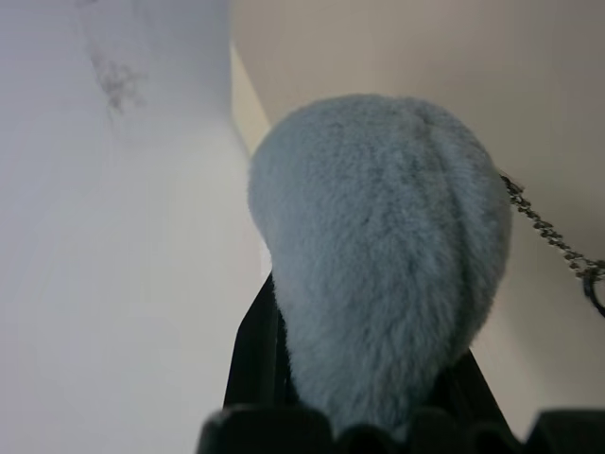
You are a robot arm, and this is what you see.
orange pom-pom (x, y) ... orange pom-pom not visible
